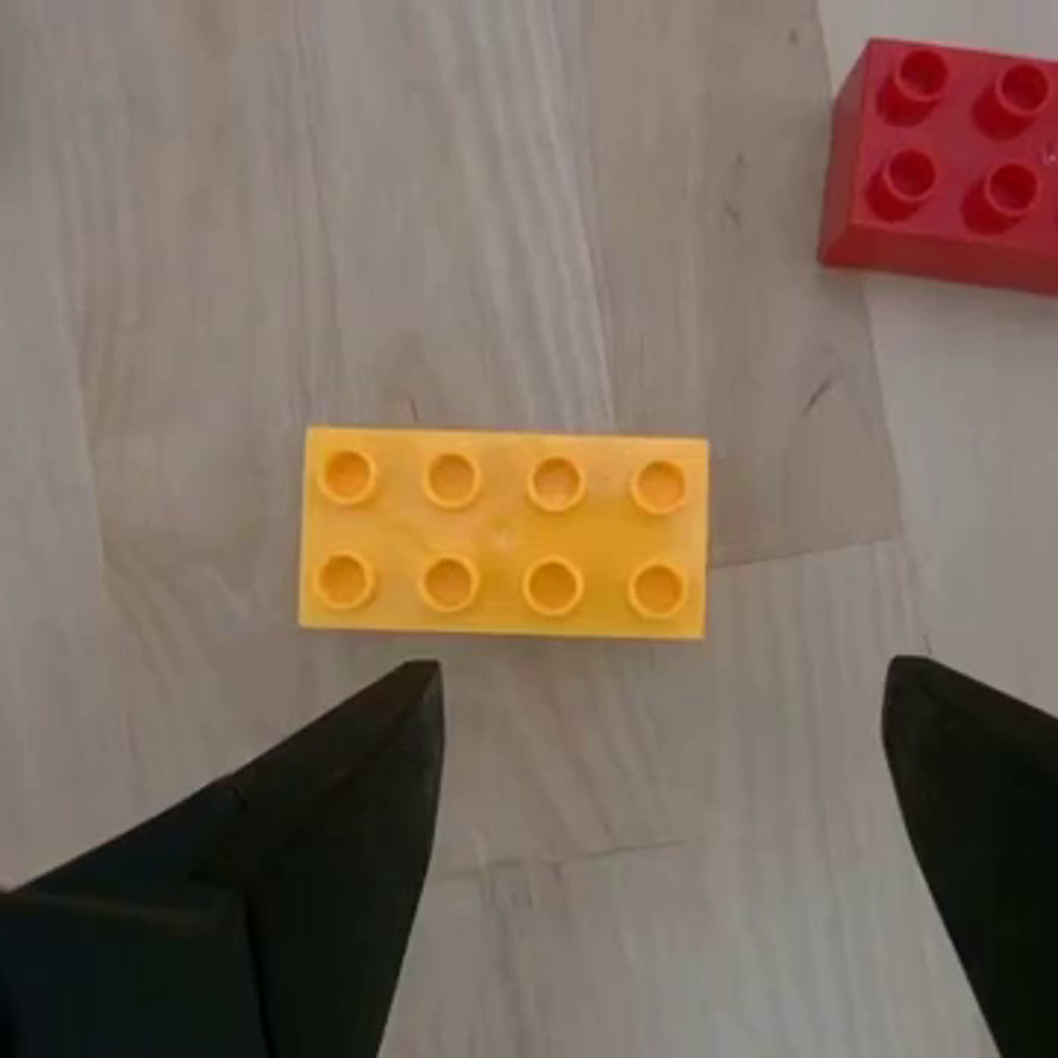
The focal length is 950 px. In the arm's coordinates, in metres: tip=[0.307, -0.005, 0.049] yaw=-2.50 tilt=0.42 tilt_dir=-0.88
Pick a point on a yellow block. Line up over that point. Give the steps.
Yellow block: at (521, 533)
Going straight down, the gripper lands at: (632, 662)
Offset right in the image ≈ -0.018 m
Offset up in the image ≈ 0.021 m
Image right, in the arm's axes = (cos(yaw), sin(yaw)) = (cos(-2.50), sin(-2.50)) = (-0.801, -0.598)
Image up, in the arm's axes = (-sin(yaw), cos(yaw)) = (0.598, -0.801)
Move = offset right × image right + offset up × image up = -0.018 × (-0.801, -0.598) + 0.021 × (0.598, -0.801) = (0.027, -0.006) m
Target = tip + move = (0.307, -0.005) + (0.027, -0.006) = (0.334, -0.011) m
Length of the move = √(0.027² + (-0.006)²) = 0.028 m
Lined up to begin with (within 0.02 m)? 0.028 ≥ 0.02, so no
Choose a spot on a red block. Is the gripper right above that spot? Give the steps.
Red block: at (1030, 174)
Going straight down, the gripper lands at: (632, 662)
Offset right in the image ≈ 0.060 m
Offset up in the image ≈ 0.076 m
Image right, in the arm's axes = (cos(yaw), sin(yaw)) = (cos(-2.50), sin(-2.50)) = (-0.801, -0.598)
Image up, in the arm's axes = (-sin(yaw), cos(yaw)) = (0.598, -0.801)
Move = offset right × image right + offset up × image up = 0.060 × (-0.801, -0.598) + 0.076 × (0.598, -0.801) = (-0.003, -0.097) m
Target = tip + move = (0.307, -0.005) + (-0.003, -0.097) = (0.304, -0.102) m
Length of the move = √((-0.003)² + (-0.097)²) = 0.097 m
Lined up (within 0.02 m)? 0.097 ≥ 0.02, so no
